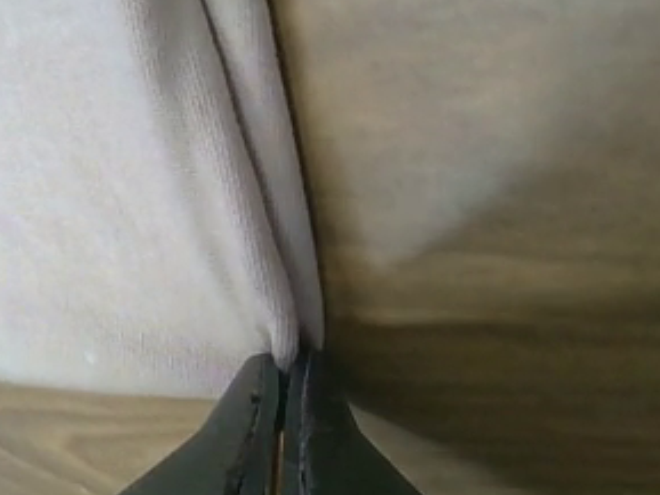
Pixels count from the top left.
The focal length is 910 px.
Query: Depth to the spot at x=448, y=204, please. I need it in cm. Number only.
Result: 12.0
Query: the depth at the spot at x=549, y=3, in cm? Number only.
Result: 10.2
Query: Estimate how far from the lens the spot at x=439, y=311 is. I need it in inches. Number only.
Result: 5.1
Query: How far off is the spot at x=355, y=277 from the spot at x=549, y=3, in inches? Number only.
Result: 2.0
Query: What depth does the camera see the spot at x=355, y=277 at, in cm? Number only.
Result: 13.6
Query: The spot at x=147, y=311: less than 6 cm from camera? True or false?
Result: false
